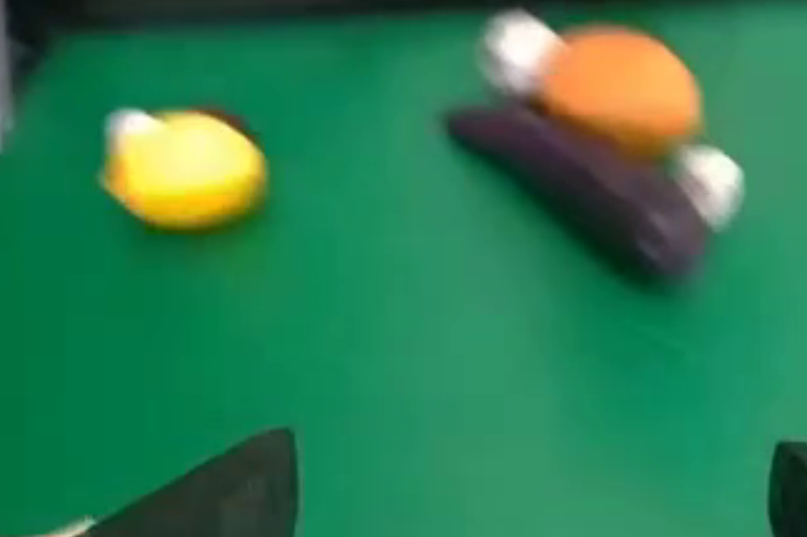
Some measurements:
After swapping the positions of the orange-yellow fruit @ (618, 83) and the yellow fruit @ (183, 176) in an editor, which side of the orange-yellow fruit @ (618, 83) is the yellow fruit @ (183, 176) on, right or left?
(a) left
(b) right
=> (b) right
If this photo were flipped vertically, top to bottom, would the yellow fruit @ (183, 176) be on the left or right side of the orange-yellow fruit @ (618, 83)?
(a) right
(b) left
=> (b) left
